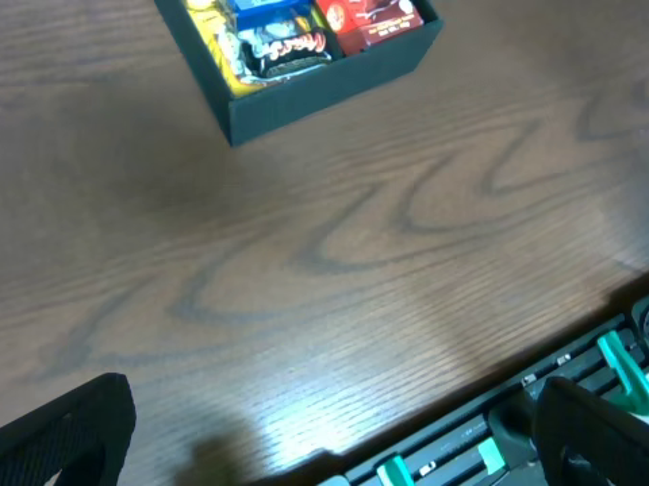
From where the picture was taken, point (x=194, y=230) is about 0.381 m away.
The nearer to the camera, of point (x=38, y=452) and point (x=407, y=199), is point (x=38, y=452).
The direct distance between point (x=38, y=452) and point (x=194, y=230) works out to 0.324 m.
